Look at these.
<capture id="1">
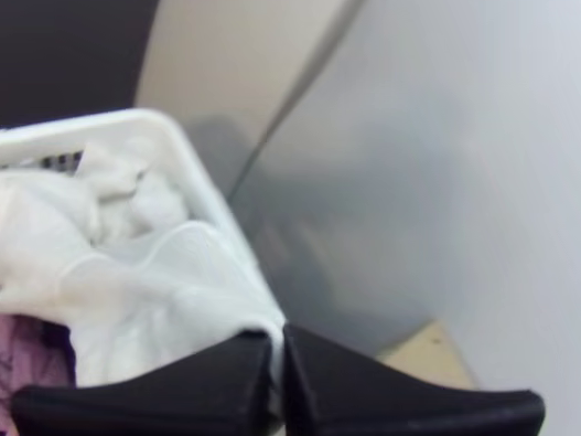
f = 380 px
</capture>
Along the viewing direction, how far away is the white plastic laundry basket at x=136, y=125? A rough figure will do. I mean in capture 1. around 463 mm
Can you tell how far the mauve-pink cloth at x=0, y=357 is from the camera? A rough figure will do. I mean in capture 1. around 282 mm
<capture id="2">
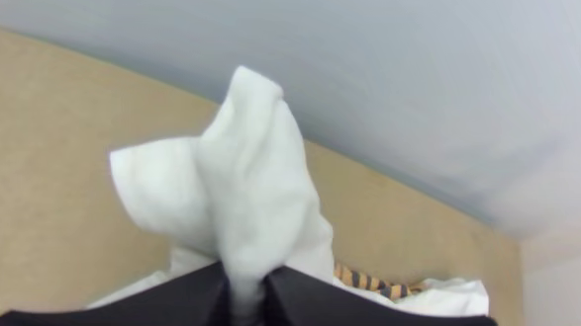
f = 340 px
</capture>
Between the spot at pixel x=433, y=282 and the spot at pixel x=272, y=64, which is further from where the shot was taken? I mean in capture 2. the spot at pixel x=433, y=282
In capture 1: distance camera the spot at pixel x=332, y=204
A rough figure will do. around 598 mm
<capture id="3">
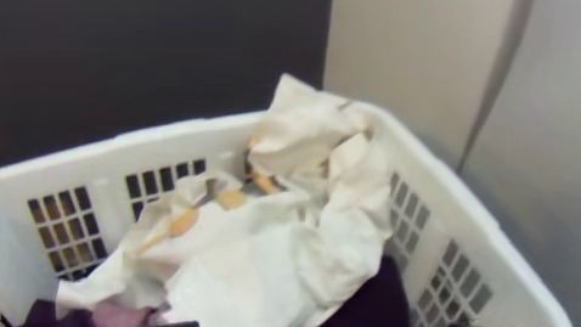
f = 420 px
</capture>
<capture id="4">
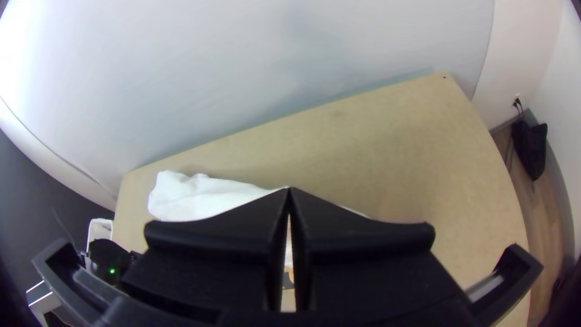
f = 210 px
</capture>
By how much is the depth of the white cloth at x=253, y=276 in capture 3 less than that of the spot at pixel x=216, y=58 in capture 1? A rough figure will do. 375 mm
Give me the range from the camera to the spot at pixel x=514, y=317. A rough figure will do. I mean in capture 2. around 646 mm
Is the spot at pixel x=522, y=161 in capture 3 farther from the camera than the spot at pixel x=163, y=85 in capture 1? no
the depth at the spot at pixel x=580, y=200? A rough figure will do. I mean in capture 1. around 328 mm
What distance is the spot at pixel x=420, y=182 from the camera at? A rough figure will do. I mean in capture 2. around 621 mm
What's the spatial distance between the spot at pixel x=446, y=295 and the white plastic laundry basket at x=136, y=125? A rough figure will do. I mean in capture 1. around 474 mm
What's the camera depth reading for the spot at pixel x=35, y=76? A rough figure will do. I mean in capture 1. around 798 mm
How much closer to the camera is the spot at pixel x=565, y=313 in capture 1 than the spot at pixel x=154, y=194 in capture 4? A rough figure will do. 106 mm
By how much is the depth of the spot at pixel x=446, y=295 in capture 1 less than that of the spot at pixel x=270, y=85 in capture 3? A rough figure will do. 632 mm
